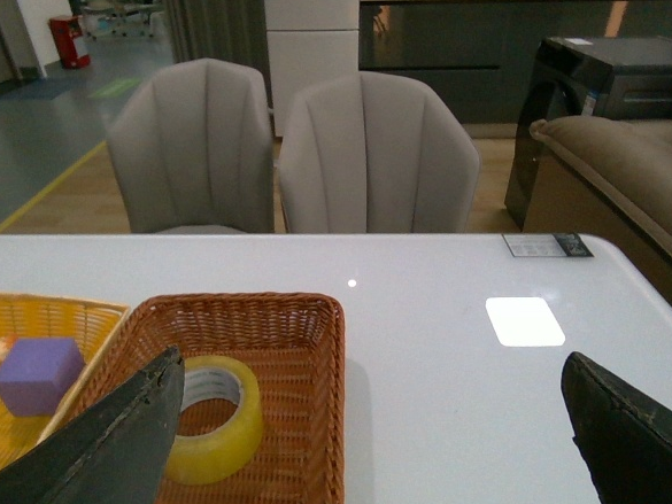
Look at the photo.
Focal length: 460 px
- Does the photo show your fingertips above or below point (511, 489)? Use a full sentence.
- In the photo, the fingertips are above point (511, 489).
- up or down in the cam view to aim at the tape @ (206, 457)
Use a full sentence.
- For pointing at the tape @ (206, 457), the required shift in the wrist image is down.
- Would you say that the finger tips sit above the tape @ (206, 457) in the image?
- Yes.
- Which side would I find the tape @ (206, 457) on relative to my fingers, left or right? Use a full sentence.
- Relative to my fingers, the tape @ (206, 457) is on my left.
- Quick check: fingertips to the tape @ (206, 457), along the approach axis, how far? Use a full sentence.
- The forward distance from the fingertips along the gripper's axis to the tape @ (206, 457) is 17.7cm.
